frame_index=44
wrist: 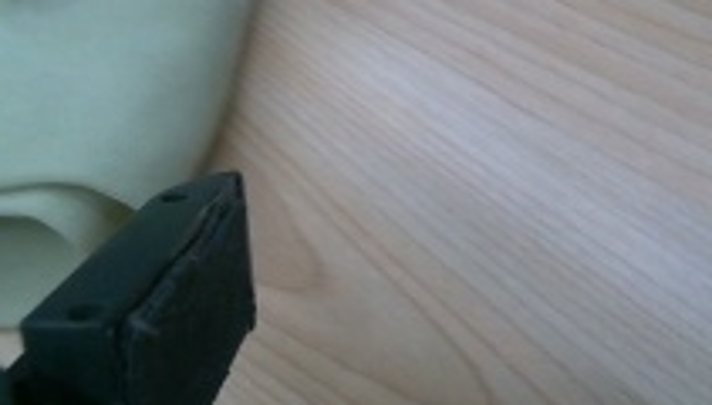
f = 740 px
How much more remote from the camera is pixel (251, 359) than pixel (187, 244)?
58 mm.
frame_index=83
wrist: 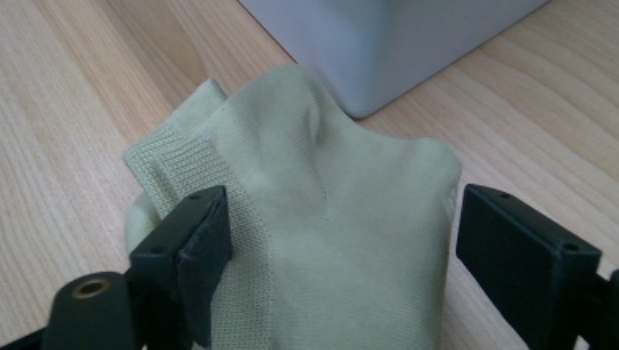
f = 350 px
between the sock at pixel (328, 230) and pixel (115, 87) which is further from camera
Pixel (115, 87).
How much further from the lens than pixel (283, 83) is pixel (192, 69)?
37 mm.
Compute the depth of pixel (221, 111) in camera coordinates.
109 mm.
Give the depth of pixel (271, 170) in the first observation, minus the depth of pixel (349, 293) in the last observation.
71 mm.
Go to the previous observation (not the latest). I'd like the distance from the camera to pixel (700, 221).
137 mm.
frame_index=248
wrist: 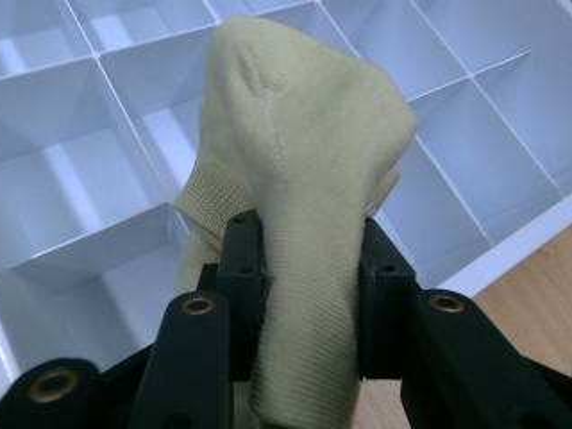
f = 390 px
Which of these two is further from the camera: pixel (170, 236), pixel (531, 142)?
Pixel (531, 142).
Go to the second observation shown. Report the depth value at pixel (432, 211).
94 mm.
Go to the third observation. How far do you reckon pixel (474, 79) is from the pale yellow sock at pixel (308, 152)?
168 mm.
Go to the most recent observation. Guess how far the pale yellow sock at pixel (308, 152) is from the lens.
91 mm.
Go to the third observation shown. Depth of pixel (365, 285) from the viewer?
76 mm.
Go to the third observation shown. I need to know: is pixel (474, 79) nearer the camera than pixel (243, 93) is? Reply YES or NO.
NO.
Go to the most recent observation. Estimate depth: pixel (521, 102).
253 mm.
